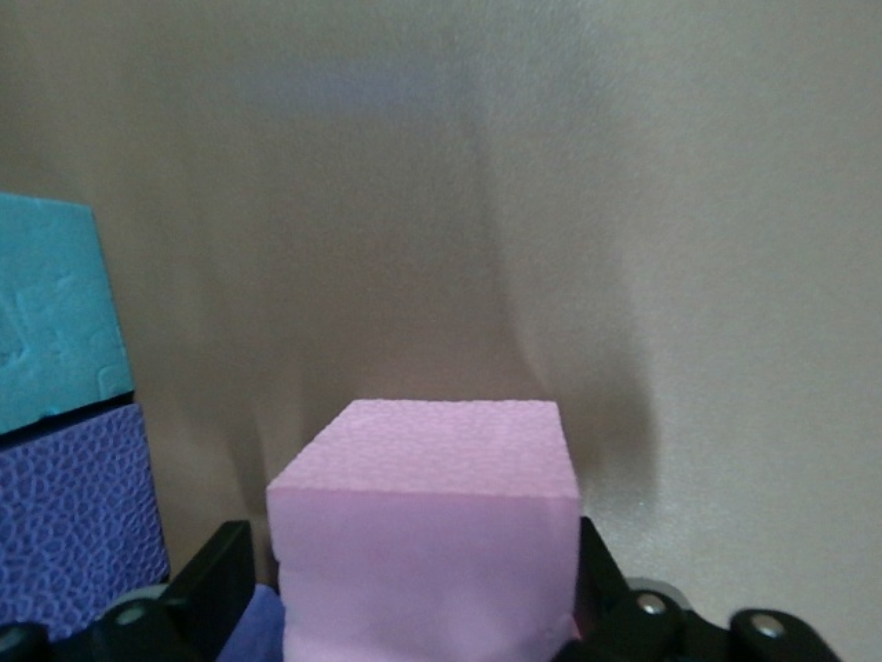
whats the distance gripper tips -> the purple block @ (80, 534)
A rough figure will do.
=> about 9 centimeters
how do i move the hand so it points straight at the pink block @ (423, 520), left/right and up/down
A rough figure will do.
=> right: 1 centimeter and up: 3 centimeters
